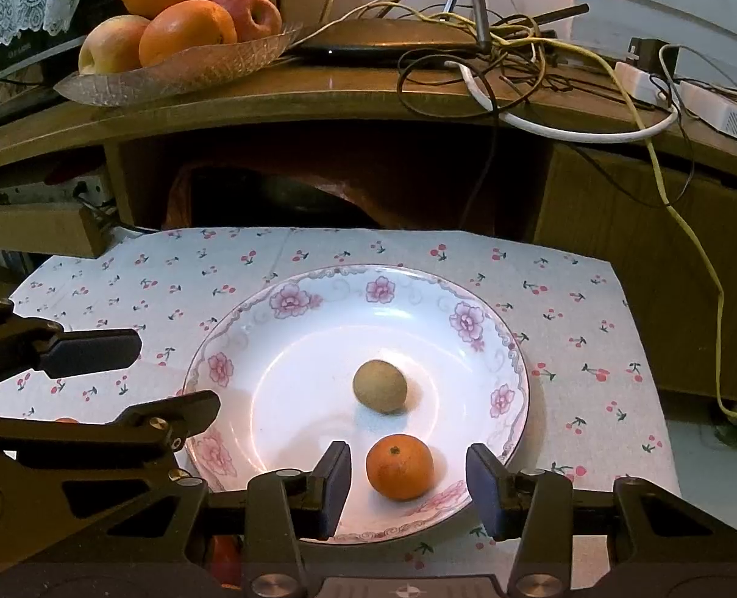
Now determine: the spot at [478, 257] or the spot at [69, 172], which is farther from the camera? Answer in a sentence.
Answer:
The more distant is the spot at [69, 172].
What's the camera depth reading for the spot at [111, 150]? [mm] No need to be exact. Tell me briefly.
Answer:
Maybe 382 mm.
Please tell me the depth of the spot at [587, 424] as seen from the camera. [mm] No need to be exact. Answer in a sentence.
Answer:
The camera is 227 mm from the spot at [587, 424].
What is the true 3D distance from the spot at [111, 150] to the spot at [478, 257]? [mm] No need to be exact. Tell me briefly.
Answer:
Roughly 365 mm in a straight line.
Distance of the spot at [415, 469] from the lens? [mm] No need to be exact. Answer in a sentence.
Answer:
The spot at [415, 469] sits about 188 mm away.
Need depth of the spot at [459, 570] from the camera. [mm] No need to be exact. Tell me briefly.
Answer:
Estimated at 172 mm.
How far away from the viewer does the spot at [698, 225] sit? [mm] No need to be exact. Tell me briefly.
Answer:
Around 298 mm.
